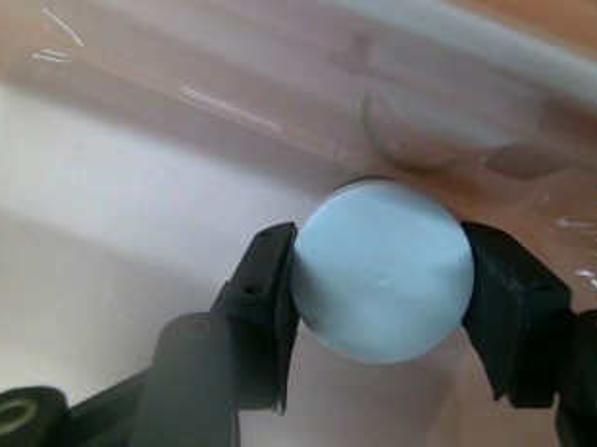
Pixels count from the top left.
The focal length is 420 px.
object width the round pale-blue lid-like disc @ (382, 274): 39 millimeters.
